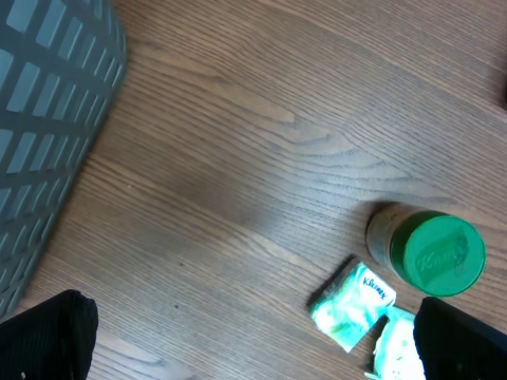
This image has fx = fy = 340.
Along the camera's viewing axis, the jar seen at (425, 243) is 26.3 centimetres out.
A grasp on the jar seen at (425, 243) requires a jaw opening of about 6.0 centimetres.
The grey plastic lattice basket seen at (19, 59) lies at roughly 16.1 centimetres from the camera.
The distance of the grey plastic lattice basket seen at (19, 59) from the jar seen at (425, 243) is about 28.4 centimetres.
